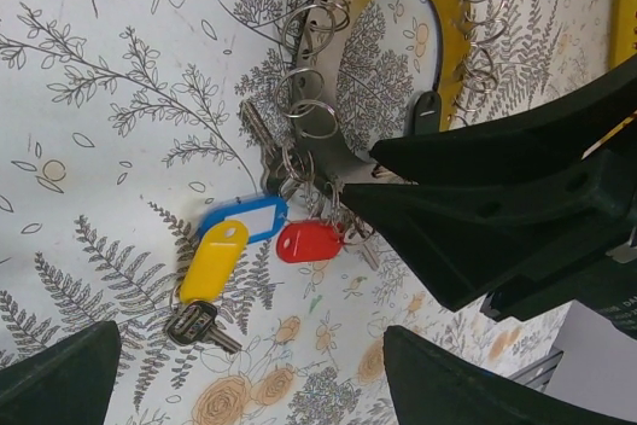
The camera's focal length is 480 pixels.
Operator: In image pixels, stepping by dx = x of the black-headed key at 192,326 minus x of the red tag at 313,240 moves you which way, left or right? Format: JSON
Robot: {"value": "left"}
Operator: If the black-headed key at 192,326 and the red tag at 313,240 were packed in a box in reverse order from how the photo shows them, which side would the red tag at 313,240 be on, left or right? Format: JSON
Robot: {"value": "left"}
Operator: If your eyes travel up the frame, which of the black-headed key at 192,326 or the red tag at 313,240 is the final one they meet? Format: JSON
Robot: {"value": "the red tag"}
